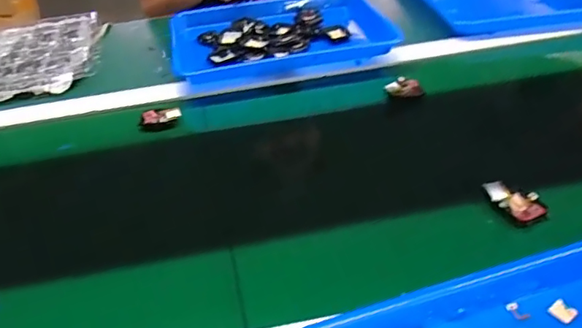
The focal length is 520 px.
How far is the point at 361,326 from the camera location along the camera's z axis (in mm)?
405

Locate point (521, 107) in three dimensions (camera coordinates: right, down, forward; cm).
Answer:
(52.0, -12.9, 122.2)

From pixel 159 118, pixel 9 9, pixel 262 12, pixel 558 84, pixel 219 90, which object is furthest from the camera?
pixel 9 9

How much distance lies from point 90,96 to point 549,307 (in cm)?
59.7

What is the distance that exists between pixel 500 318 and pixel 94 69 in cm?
61.8

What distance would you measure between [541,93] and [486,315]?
930 millimetres

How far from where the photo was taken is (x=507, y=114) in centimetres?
123.3

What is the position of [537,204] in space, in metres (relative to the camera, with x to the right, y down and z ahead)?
(0.231, 0.037, 0.511)

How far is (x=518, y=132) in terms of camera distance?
1.24 meters

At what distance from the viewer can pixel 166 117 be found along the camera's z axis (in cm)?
65.5

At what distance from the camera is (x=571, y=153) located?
4.061ft

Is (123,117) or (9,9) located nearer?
(123,117)

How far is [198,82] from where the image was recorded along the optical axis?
71.1 centimetres

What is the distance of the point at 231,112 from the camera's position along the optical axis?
699mm

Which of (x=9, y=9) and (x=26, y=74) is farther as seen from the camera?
(x=9, y=9)

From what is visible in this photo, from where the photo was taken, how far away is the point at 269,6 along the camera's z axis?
876 millimetres

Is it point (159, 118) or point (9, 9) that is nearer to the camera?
point (159, 118)

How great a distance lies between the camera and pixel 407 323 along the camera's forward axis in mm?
407

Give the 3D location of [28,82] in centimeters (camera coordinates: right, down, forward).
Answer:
(-39.2, -12.1, 74.0)

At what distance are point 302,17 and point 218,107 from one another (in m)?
0.24

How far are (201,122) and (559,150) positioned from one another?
2.968ft

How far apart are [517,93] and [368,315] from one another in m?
0.96

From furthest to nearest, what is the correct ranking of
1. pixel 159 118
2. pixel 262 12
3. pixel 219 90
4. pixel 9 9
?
pixel 9 9 > pixel 262 12 > pixel 219 90 > pixel 159 118
